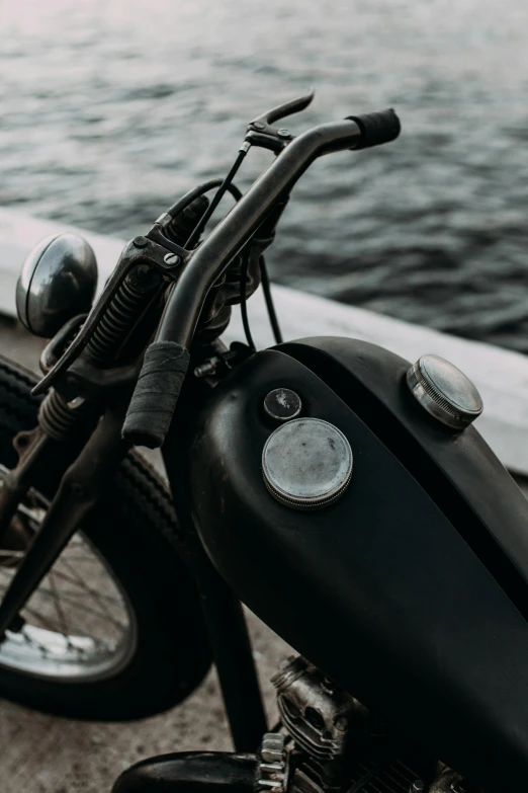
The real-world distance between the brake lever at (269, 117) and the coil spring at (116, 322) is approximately 1 ft.
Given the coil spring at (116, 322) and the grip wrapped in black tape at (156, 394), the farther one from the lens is the coil spring.
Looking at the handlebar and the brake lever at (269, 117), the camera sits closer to the handlebar.
